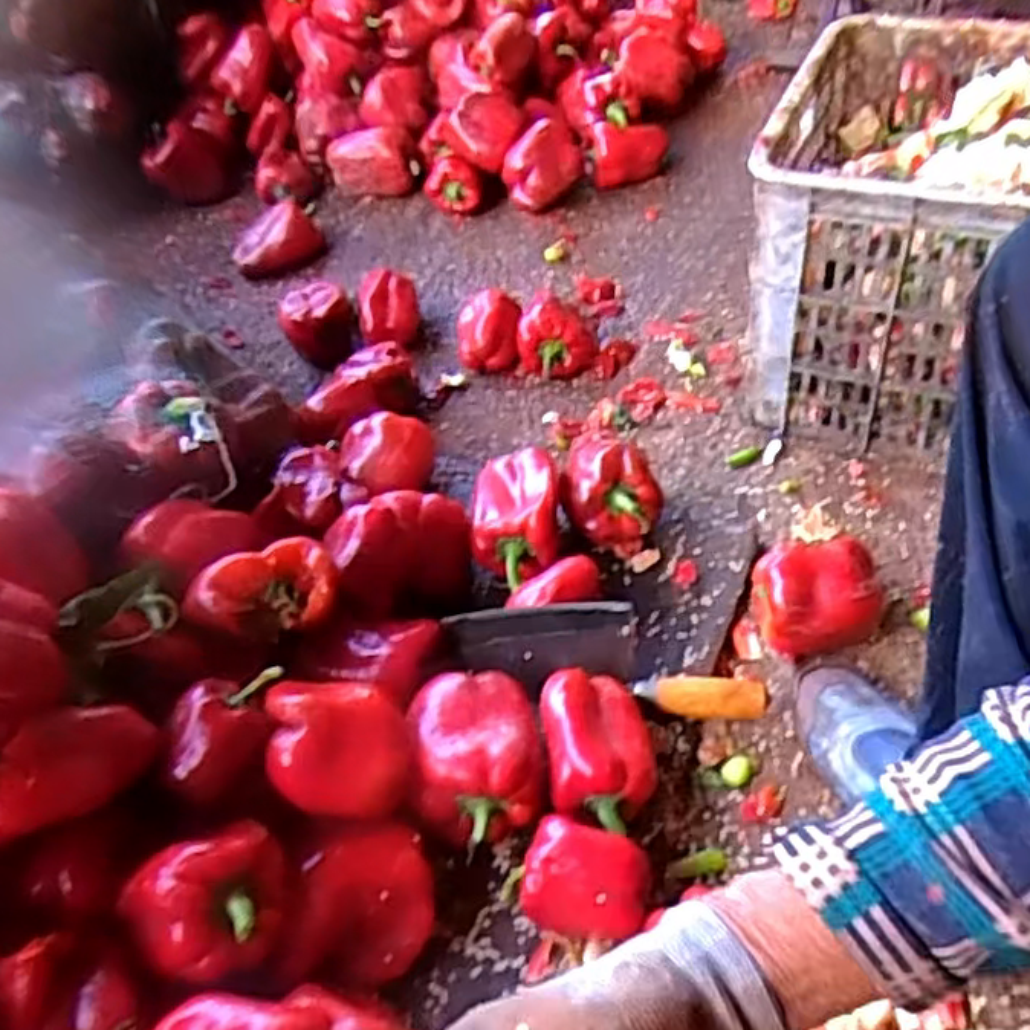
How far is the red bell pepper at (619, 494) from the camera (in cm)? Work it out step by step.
Edges: (613, 434), (613, 553)
Physical size ≈ 10.9 cm
Size in pixels = 553 - 434 = 119 px
Focal length ≈ 950 px
Distance from the camera = focal length × physical size / size in pixels = 950 × 10.9 / 119 = 87.0 cm
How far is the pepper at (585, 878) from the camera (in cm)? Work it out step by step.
Edges: (520, 879), (651, 879)
Physical size ≈ 8.9 cm
Size in pixels = 651 - 520 = 131 px
Distance from the camera = focal length × physical size / size in pixels = 950 × 8.9 / 131 = 64.5 cm
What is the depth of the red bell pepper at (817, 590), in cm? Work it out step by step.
Edges: (749, 601), (886, 601)
Physical size ≈ 11.3 cm
Size in pixels = 886 - 749 = 137 px
Distance from the camera = focal length × physical size / size in pixels = 950 × 11.3 / 137 = 78.4 cm
